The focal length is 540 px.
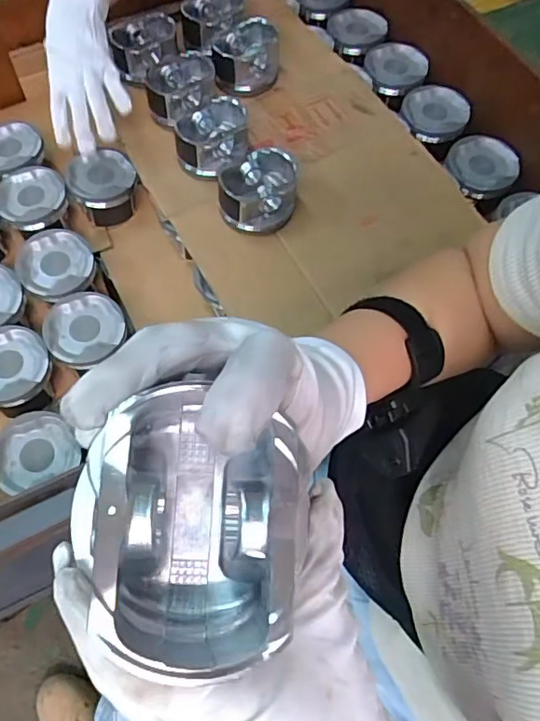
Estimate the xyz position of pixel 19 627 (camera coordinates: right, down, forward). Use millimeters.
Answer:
(-469, 497, 963)

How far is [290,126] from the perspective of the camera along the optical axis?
751 mm

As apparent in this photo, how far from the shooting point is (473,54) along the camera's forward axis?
2.542ft

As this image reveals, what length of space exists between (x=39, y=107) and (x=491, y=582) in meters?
0.922

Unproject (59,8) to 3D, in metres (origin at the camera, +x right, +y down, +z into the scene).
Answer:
(-0.250, -0.414, 0.617)

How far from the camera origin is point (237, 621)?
20.4cm

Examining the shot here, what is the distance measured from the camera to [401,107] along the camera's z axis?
80.7cm

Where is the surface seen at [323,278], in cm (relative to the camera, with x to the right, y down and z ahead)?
(6.0, -9.6, 64.1)

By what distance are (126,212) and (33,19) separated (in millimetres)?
319

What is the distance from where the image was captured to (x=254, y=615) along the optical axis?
0.205m

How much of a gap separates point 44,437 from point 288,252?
1.150ft

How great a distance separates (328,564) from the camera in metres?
0.217

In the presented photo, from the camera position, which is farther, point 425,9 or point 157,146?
point 425,9

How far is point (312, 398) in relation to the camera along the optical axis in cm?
23.3

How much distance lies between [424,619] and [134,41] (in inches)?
31.82

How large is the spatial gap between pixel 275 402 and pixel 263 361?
14 millimetres

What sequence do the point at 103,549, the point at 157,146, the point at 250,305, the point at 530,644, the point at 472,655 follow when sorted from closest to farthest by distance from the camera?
1. the point at 103,549
2. the point at 530,644
3. the point at 472,655
4. the point at 250,305
5. the point at 157,146

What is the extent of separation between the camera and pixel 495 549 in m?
0.284

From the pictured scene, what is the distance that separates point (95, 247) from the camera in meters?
0.709

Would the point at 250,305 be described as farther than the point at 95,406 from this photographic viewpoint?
Yes

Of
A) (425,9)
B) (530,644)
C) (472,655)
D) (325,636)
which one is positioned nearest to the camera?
(325,636)

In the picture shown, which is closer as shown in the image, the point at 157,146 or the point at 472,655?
the point at 472,655

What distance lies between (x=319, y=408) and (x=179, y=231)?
1.559 feet
